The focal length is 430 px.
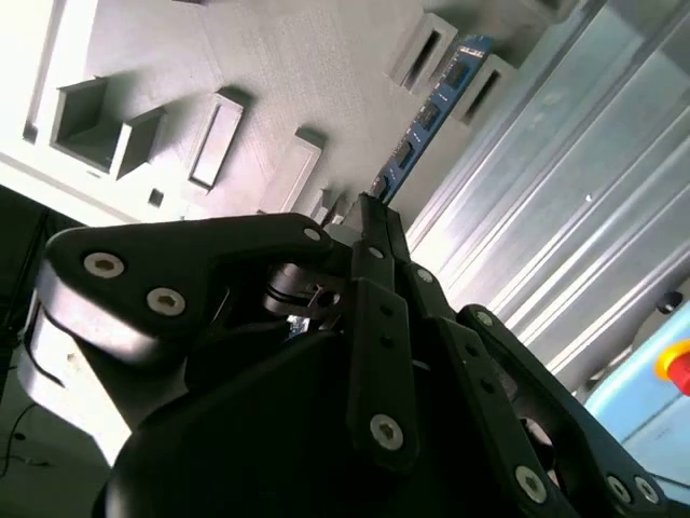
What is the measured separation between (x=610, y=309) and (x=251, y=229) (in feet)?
0.981

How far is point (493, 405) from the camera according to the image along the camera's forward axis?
8.2 centimetres

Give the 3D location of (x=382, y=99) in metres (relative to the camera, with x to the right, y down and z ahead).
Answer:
(0.021, -0.085, 0.234)

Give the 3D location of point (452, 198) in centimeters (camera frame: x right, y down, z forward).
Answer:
(6.8, -3.6, 26.7)

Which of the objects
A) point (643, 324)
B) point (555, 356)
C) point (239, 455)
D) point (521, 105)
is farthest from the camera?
point (555, 356)

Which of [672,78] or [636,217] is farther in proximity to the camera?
[636,217]

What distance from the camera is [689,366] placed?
25.8 cm

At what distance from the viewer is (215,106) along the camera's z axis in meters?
0.225

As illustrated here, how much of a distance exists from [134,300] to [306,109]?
189 millimetres

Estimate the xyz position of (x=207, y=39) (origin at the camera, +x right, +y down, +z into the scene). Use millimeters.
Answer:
(-70, -111, 219)

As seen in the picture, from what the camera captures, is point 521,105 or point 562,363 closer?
point 521,105

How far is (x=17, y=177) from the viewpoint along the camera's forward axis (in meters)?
0.265

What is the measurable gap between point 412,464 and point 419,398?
2.5cm

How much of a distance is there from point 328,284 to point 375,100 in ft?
0.499

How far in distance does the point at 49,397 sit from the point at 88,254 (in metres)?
0.033

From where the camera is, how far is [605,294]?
0.984 feet

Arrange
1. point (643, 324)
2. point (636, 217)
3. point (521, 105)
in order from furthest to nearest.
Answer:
1. point (643, 324)
2. point (636, 217)
3. point (521, 105)

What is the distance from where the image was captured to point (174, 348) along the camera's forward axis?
70 millimetres

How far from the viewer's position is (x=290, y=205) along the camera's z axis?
0.832 ft

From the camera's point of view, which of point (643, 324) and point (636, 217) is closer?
point (636, 217)

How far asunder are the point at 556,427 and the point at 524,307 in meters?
0.222

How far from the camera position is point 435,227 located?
0.277 meters

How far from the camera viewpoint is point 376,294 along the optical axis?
0.334ft
